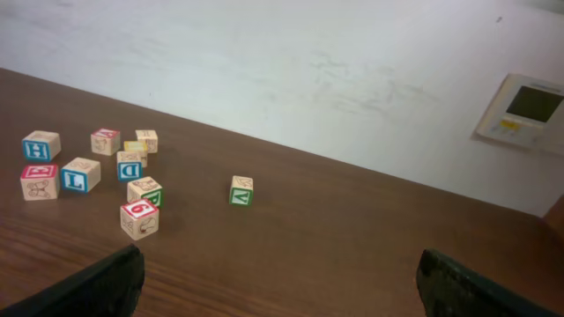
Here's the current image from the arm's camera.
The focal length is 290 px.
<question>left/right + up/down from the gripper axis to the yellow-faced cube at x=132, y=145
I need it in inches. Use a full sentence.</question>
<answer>To center the yellow-faced cube at x=132, y=145 on the tool axis, the gripper moves 9in to the left and 4in down.</answer>
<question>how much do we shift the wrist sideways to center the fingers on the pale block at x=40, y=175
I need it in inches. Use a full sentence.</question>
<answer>The side offset from the fingertips to the pale block at x=40, y=175 works out to 11in to the left.</answer>
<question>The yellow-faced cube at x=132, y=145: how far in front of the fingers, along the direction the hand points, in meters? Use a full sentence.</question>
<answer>Ignoring sideways offset, the yellow-faced cube at x=132, y=145 is ahead of the fingertips along the gripper's axis by 0.32m.</answer>
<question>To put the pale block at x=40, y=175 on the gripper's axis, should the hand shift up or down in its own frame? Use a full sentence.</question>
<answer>To aim directly at the pale block at x=40, y=175, the end effector must shift, in its own frame, down.</answer>
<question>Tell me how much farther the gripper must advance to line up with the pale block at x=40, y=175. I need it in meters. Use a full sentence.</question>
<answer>In the gripper's forward direction, the gap from the tips to the pale block at x=40, y=175 measures 0.21m.</answer>
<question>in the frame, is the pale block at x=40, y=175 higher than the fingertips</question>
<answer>Yes.</answer>
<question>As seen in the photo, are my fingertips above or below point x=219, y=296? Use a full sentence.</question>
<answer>In the photo, the fingertips are above point x=219, y=296.</answer>
